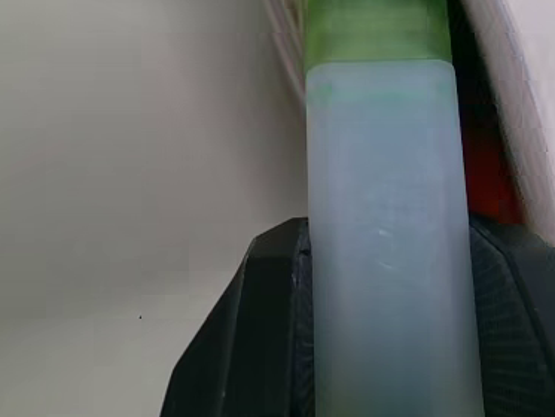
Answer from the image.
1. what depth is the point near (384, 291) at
0.079 metres
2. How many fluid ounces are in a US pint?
There are 16 US fluid ounces in a US pint.
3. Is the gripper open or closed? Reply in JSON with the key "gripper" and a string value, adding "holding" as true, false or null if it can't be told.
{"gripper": "open", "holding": null}
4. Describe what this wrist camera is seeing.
A long, translucent pale object with a green end fills the middle of the view, between the black fingers of a gripper. Behind it is a plain light grey surface, with something red and a pale edge on the right side.
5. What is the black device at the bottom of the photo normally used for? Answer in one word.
Gripping
